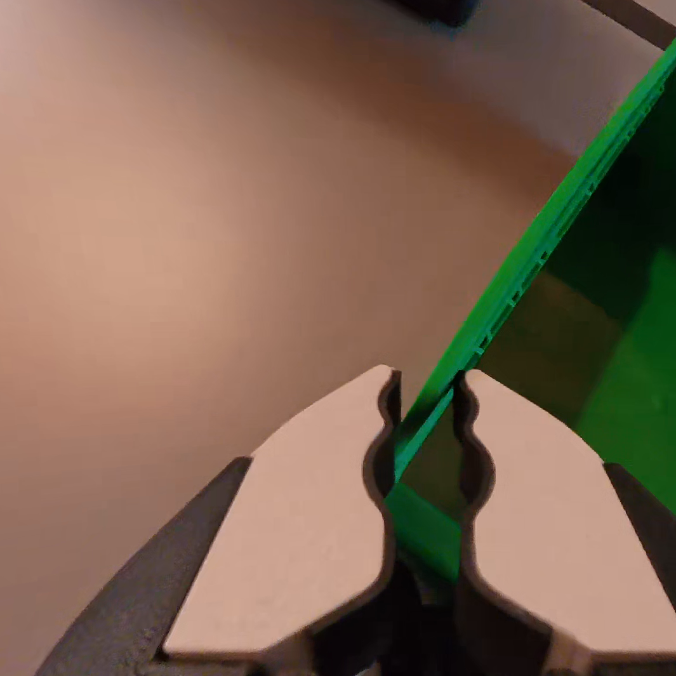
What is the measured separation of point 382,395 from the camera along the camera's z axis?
4.48 inches

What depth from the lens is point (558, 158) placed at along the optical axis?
0.32 meters

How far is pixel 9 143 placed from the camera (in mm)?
252

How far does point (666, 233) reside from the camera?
0.30 m

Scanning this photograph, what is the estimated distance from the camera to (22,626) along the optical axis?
0.538ft

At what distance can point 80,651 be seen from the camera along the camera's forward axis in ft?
0.21

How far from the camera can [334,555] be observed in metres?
0.07

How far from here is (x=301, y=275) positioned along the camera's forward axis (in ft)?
0.80

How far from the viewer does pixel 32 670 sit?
0.16 m
